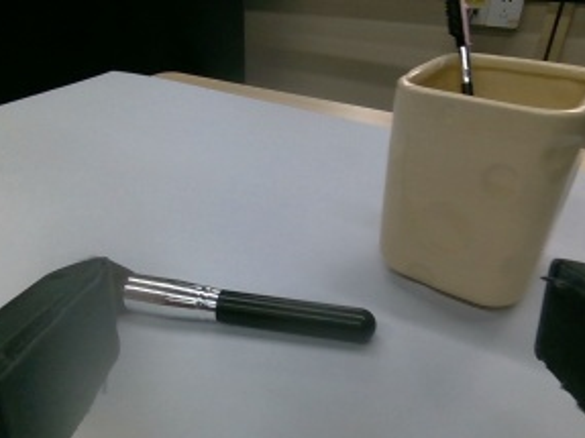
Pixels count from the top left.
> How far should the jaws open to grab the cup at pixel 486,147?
0.081 m
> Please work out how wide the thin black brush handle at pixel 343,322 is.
0.017 m
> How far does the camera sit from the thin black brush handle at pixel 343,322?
0.214 m
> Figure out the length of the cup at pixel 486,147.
0.128 m
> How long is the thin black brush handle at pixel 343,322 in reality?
0.079 m
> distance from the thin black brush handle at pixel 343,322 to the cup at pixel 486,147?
0.101 m
